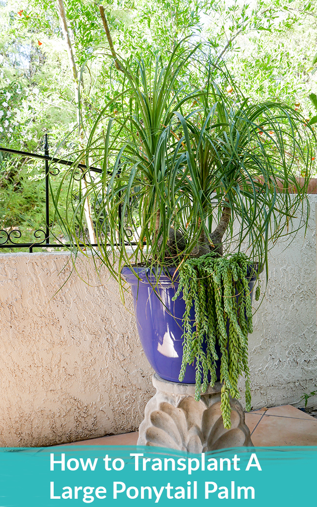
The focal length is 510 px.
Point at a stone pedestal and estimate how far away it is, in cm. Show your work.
Position in the image: (190, 420)
Endpoints: (146, 411), (249, 431)
Span in the image = sqrt((249 - 146)**2 + (431 - 411)**2) = 105 px
Physical span ~ 39.3 cm
Distance from the camera = focal length * physical span / span in the image = 510 * 39.3 / 105 = 190.9 cm
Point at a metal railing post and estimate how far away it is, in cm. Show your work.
Position in the image: (46, 190)
Endpoints: (46, 134), (47, 244)
Span in the image = sqrt((47 - 46)**2 + (244 - 134)**2) = 110 px
Physical span ~ 54.7 cm
Distance from the camera = focal length * physical span / span in the image = 510 * 54.7 / 110 = 253.6 cm
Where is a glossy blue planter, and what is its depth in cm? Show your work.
Position in the image: (161, 321)
Endpoints: (147, 268), (177, 382)
Span in the image = sqrt((177 - 147)**2 + (382 - 268)**2) = 118 px
Physical span ~ 43.0 cm
Distance from the camera = focal length * physical span / span in the image = 510 * 43.0 / 118 = 185.8 cm
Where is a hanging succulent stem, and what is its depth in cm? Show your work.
Position in the image: (217, 324)
Endpoints: (212, 252), (226, 427)
Span in the image = sqrt((226 - 212)**2 + (427 - 252)**2) = 176 px
Physical span ~ 61.9 cm
Distance from the camera = focal length * physical span / span in the image = 510 * 61.9 / 176 = 179.4 cm
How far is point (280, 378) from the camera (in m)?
2.777
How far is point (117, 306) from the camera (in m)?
2.486
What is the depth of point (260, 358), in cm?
270.7
